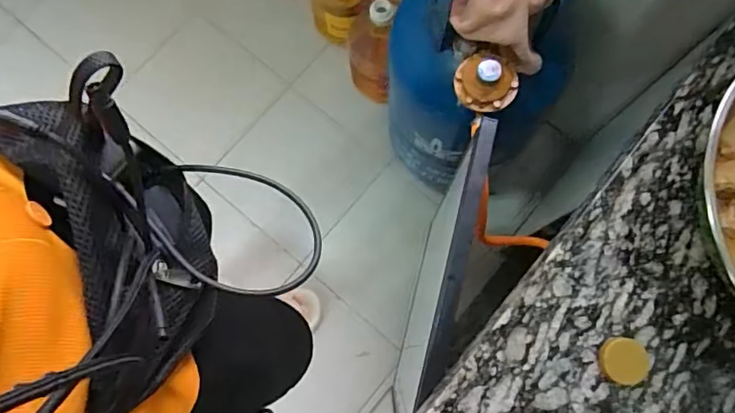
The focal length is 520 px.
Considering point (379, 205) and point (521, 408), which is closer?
point (521, 408)

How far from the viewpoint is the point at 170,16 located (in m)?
1.480

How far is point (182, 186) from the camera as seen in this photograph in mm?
394

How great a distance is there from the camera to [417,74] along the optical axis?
33.97 inches

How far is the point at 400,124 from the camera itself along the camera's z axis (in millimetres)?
1018

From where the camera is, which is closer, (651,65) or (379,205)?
(651,65)

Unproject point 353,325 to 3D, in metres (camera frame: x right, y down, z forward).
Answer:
(-0.032, 0.283, 1.239)

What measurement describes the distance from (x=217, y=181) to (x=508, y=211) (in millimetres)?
699

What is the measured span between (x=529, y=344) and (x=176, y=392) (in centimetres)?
29.3

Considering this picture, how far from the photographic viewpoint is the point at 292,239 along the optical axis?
1265mm

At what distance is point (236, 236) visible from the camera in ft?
4.126

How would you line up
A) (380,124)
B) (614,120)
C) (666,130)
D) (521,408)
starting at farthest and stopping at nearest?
(380,124) → (614,120) → (666,130) → (521,408)

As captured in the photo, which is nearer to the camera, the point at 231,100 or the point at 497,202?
the point at 497,202

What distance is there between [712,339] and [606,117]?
2.411ft

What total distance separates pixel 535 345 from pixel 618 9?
744 millimetres

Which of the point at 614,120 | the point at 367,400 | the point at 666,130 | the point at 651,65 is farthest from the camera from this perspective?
the point at 367,400

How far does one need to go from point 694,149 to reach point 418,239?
80.1 centimetres

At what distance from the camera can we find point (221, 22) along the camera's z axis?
146.5cm

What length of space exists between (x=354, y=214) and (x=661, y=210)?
0.910 m

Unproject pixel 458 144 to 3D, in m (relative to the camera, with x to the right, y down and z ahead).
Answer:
(0.158, -0.107, 0.903)

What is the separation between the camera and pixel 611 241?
1.561 feet

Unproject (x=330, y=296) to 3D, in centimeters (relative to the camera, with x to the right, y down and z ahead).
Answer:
(-8.6, 21.3, 123.4)

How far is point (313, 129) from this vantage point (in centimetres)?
141.1
